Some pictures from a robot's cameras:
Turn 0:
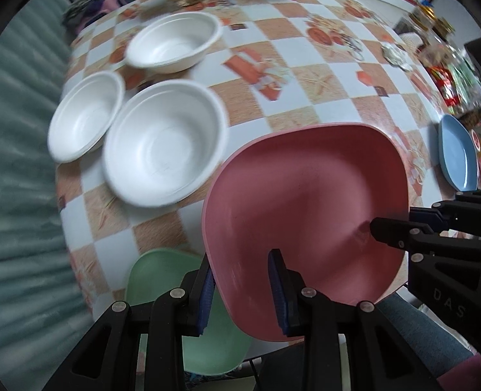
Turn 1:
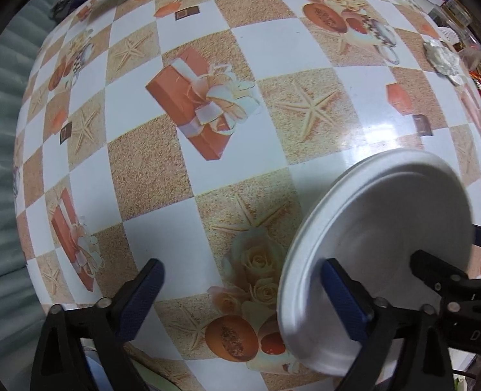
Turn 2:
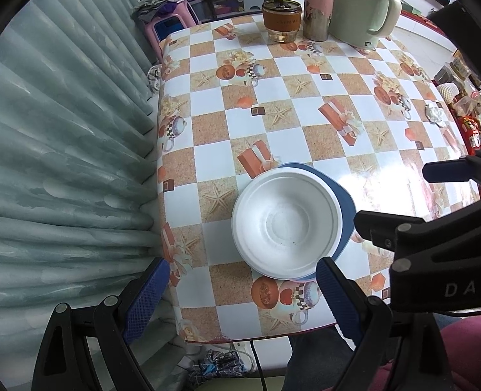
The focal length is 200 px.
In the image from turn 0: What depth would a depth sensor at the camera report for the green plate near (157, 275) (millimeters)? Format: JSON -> {"answer_mm": 194}
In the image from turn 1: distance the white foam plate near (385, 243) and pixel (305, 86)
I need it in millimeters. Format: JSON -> {"answer_mm": 132}
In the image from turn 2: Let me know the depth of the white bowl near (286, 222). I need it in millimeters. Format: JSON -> {"answer_mm": 262}
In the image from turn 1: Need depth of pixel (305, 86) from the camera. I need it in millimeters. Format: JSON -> {"answer_mm": 125}
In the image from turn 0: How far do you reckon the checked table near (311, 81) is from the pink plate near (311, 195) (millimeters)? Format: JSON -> {"answer_mm": 187}
